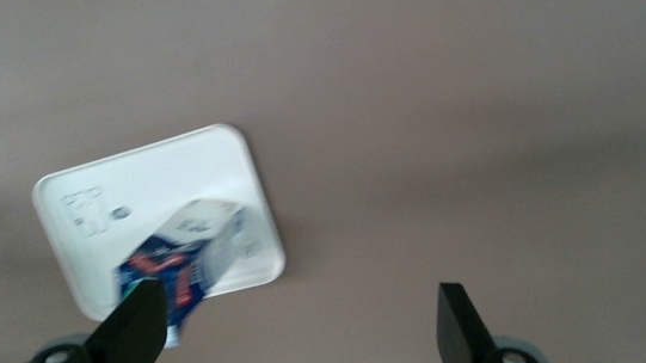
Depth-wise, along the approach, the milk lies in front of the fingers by 27 centimetres.
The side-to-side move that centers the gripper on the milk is 14 centimetres to the left.
